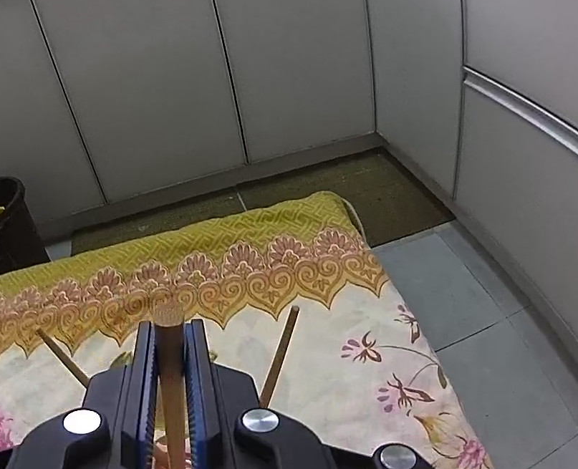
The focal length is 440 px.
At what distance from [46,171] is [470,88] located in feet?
3.380

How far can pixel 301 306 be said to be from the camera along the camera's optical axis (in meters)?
0.507

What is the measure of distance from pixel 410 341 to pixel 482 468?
0.162 m

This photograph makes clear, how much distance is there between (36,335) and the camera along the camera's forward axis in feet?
1.555

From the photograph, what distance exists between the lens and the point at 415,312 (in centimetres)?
88.3

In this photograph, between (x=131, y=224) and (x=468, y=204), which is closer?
(x=468, y=204)

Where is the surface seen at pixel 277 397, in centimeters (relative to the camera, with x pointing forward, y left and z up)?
(42.0, 0.6, -16.0)

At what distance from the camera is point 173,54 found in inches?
37.92

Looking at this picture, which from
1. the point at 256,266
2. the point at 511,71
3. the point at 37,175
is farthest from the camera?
the point at 37,175

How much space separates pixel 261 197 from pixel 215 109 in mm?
279

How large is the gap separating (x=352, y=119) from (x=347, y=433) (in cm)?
101.7

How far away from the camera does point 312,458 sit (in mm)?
71

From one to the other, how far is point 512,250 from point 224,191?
2.600ft

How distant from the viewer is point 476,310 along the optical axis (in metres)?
0.870

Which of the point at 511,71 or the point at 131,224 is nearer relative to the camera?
the point at 511,71

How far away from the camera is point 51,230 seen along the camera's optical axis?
3.648 ft

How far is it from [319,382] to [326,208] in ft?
0.918

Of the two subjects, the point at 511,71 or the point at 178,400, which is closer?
the point at 178,400

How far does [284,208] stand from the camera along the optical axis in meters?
0.643

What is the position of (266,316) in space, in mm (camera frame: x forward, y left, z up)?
(499, 24, -93)

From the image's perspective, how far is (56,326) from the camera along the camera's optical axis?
0.487 metres

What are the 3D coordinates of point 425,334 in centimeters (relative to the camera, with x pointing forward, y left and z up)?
(84.0, -28.1, -19.3)

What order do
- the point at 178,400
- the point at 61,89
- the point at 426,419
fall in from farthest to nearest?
the point at 61,89
the point at 426,419
the point at 178,400
